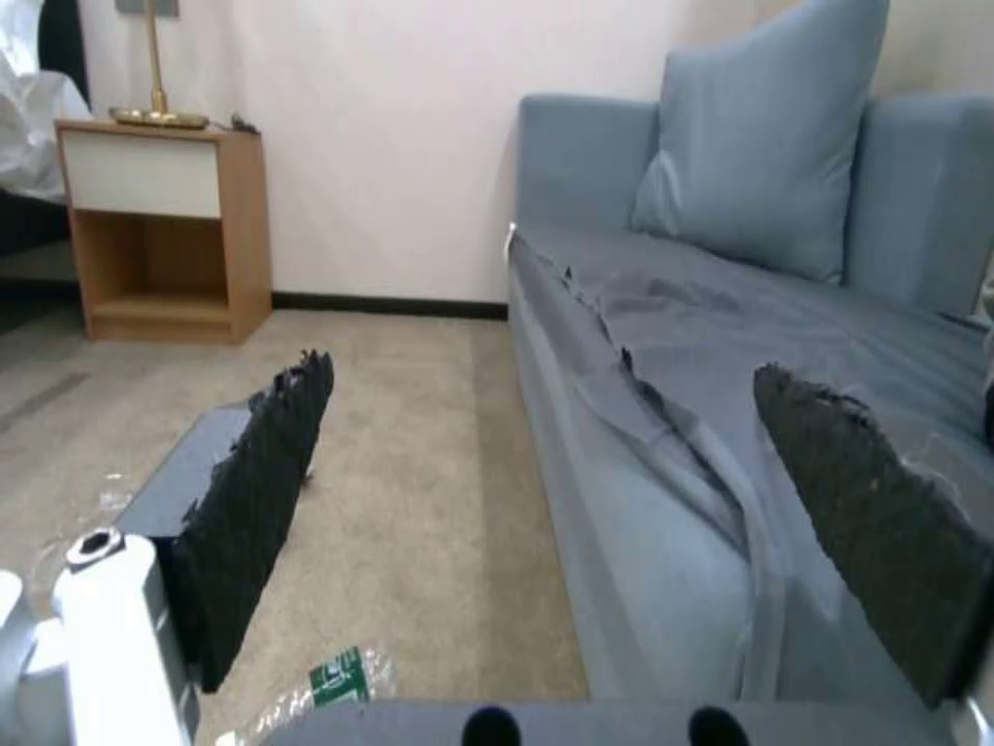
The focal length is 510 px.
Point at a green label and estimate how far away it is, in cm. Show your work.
Location: (340, 680)
Edge pixels: (311, 682), (363, 673)
Size in the image = sqrt((363 - 311)^2 + (682 - 673)^2) = 53 px
Actual size: about 5.4 cm
Depth = focal length * actual size / size in the image = 510 * 5.4 / 53 = 52.0 cm
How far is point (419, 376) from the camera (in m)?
1.392
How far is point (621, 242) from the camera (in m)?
1.219
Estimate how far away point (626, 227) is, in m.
1.589
